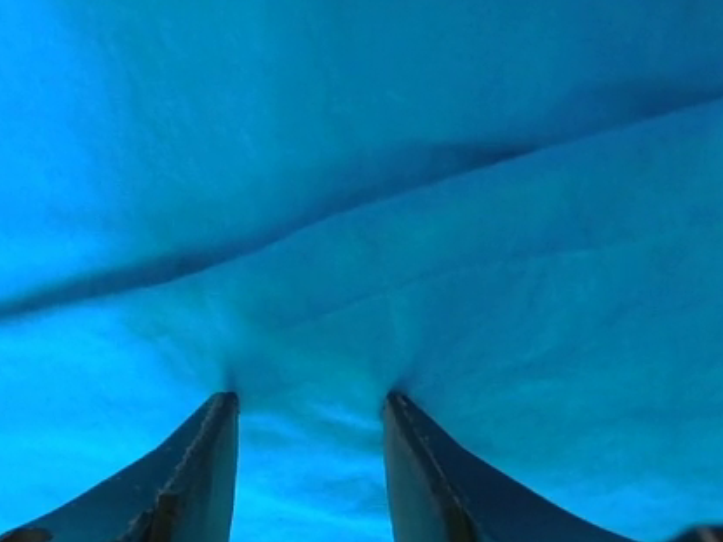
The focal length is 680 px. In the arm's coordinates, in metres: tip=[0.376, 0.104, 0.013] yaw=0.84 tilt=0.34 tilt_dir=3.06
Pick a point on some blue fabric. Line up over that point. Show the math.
Blue fabric: pixel (107, 159)
Going straight down, the gripper lands at: (309, 408)
Offset right in the picture: about -0.034 m
Offset up in the picture: about 0.056 m
Picture right, in the arm's axes = (cos(yaw), sin(yaw)) = (cos(0.84), sin(0.84)) = (0.667, 0.745)
Picture up, in the arm's axes = (-sin(yaw), cos(yaw)) = (-0.745, 0.667)
Move = offset right * picture right + offset up * picture up = -0.034 * (0.667, 0.745) + 0.056 * (-0.745, 0.667) = (-0.064, 0.012) m
Target = tip + move = (0.376, 0.104) + (-0.064, 0.012) = (0.312, 0.116) m
Distance to move = sqrt((-0.064)^2 + 0.012^2) = 0.065 m
Lined up before the move (within 0.02 m)? 0.065 >= 0.02, so no
